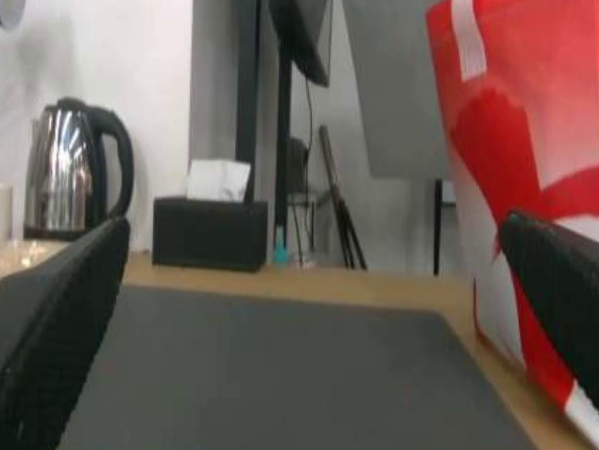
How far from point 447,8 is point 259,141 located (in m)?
0.900

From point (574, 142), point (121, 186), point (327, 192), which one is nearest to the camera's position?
point (574, 142)

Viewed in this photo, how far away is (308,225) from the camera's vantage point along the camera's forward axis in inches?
84.80

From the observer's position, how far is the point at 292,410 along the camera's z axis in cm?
36.2

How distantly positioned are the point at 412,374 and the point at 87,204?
690 mm

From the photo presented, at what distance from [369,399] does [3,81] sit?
1020 millimetres

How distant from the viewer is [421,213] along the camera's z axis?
10.349 ft

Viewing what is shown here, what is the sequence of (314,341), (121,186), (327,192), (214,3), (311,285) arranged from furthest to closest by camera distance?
1. (327,192)
2. (214,3)
3. (121,186)
4. (311,285)
5. (314,341)

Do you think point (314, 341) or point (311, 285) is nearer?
point (314, 341)

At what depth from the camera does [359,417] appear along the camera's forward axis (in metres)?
0.360

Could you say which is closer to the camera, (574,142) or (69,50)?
(574,142)

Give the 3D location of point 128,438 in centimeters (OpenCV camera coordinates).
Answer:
(-11.2, 10.5, 30.6)

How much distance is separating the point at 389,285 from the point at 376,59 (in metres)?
1.162

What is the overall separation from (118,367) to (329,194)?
269.5 cm

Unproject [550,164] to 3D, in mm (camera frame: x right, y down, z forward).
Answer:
(185, -34, 347)

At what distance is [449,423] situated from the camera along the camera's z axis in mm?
361

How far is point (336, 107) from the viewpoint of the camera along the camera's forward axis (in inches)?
126.93

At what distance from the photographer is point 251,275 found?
83.0 cm

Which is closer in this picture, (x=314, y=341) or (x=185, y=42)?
(x=314, y=341)

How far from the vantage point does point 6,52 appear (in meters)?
0.998

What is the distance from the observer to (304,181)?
2168 mm

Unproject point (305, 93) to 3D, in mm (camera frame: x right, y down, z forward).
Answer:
(43, -672, 3098)

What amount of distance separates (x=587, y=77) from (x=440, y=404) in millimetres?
218
